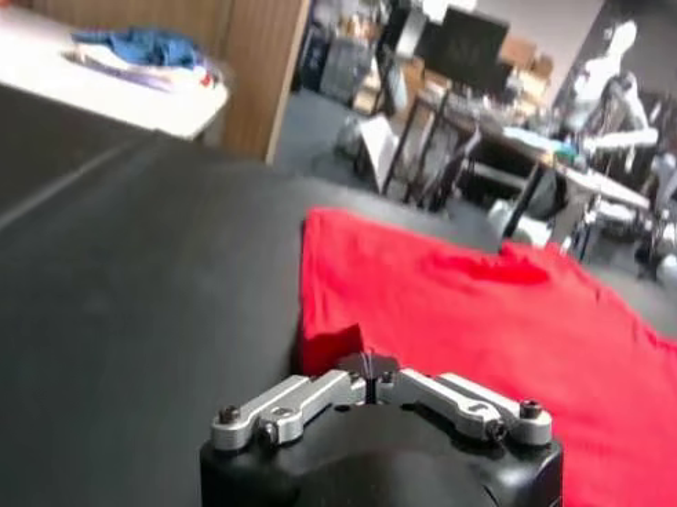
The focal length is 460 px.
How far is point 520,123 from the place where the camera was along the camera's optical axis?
315.2cm

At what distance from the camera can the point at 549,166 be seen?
179.0 centimetres

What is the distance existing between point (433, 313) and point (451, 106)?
8.378ft

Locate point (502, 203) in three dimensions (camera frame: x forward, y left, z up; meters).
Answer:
(3.272, -1.197, 0.366)

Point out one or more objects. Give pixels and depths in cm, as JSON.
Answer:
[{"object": "shirt", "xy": [513, 317], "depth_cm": 49.1}]

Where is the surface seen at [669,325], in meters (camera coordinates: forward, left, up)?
(0.667, -0.501, -0.109)

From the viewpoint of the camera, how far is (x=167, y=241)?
42.8cm

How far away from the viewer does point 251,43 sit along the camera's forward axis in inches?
46.93

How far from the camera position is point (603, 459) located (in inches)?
13.28

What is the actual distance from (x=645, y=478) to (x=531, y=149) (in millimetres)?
1801

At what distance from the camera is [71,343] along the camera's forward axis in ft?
0.949

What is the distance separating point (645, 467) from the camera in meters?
0.346

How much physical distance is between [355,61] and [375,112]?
1991 millimetres

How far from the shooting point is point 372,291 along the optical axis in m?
0.455

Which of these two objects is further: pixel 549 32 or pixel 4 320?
pixel 549 32

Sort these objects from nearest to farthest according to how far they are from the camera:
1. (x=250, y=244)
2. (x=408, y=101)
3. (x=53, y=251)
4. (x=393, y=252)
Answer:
(x=53, y=251) < (x=250, y=244) < (x=393, y=252) < (x=408, y=101)

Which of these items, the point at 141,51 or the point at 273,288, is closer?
the point at 273,288

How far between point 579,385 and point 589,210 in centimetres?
194.6
